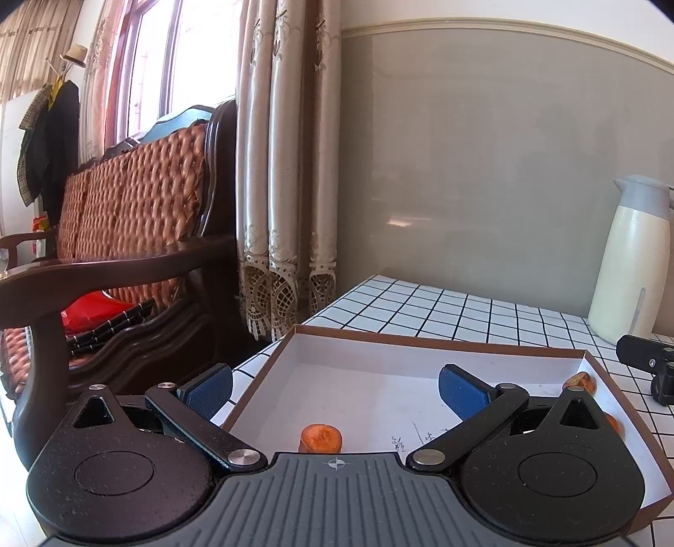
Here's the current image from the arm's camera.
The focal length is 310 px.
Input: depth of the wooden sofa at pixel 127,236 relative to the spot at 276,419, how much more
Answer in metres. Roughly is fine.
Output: Approx. 0.55m
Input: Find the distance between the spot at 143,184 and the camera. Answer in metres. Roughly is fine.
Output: Approx. 0.76m
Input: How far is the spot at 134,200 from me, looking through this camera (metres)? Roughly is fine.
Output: Approx. 0.79m
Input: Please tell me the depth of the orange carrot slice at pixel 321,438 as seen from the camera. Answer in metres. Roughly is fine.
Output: Approx. 0.20m
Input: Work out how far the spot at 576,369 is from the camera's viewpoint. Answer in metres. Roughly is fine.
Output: Approx. 0.26m
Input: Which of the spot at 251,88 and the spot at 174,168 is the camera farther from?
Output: The spot at 174,168
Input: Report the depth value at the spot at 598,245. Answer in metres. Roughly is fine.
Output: Approx. 0.43m
